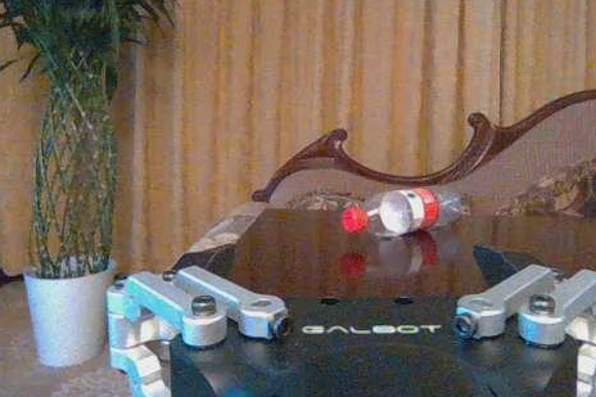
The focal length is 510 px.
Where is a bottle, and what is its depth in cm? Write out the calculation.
Position in the image: (394, 212)
Endpoints: (399, 190), (408, 231)
Span in the image = sqrt((408 - 399)**2 + (231 - 190)**2) = 42 px
Real span ~ 5.9 cm
Depth = focal length * real span / span in the image = 510 * 5.9 / 42 = 71.6 cm
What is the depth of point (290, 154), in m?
2.584
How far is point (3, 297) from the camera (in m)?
2.484
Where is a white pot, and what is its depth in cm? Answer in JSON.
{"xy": [68, 316], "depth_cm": 187.2}
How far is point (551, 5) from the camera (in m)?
2.528
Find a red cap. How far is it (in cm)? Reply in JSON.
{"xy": [355, 216], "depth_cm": 66.4}
